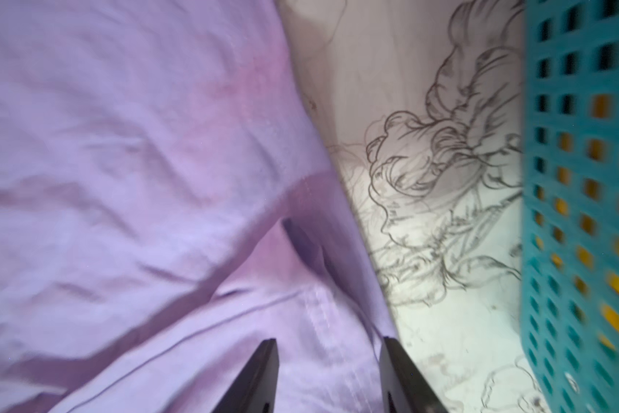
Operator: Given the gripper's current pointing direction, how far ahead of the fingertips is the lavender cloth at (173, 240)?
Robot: 4.4 cm.
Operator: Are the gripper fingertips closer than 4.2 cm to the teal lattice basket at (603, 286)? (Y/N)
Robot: N.
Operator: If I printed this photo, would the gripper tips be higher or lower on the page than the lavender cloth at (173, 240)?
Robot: Lower.
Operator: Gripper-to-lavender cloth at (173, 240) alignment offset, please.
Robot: Left 8.1 cm, up 2.1 cm.
